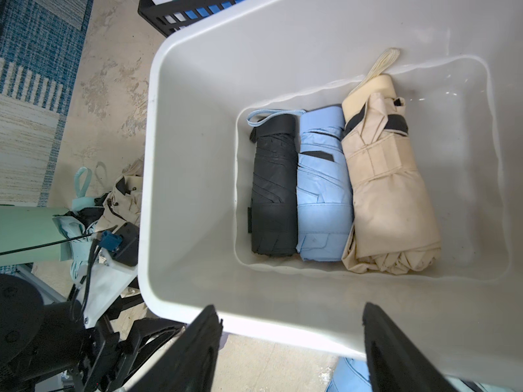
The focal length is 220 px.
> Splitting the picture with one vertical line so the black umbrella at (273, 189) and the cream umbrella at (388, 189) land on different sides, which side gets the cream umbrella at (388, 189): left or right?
right
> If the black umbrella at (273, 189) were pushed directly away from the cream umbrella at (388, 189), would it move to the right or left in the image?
left
